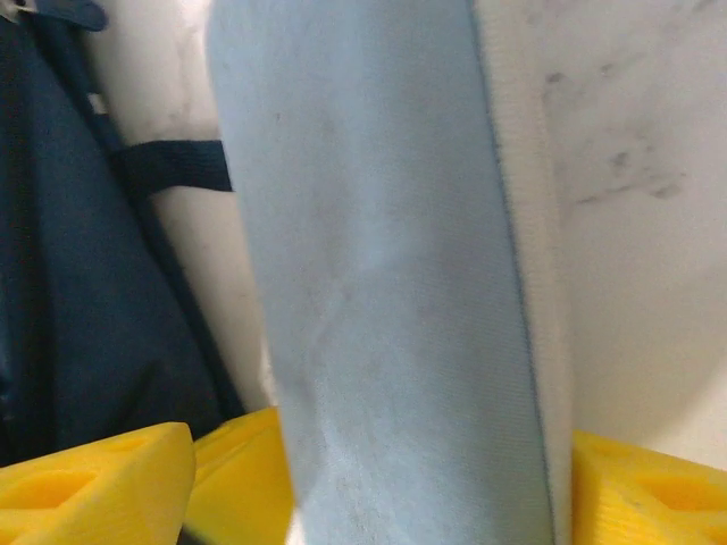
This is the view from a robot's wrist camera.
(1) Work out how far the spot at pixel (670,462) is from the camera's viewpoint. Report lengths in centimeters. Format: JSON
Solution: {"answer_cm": 7.3}
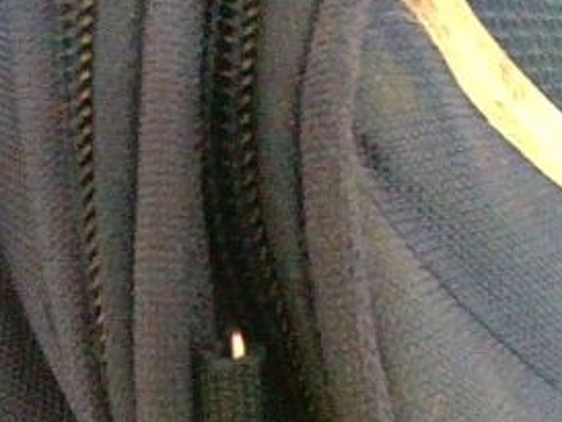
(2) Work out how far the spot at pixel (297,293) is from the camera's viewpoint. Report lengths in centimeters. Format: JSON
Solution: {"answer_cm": 7.4}
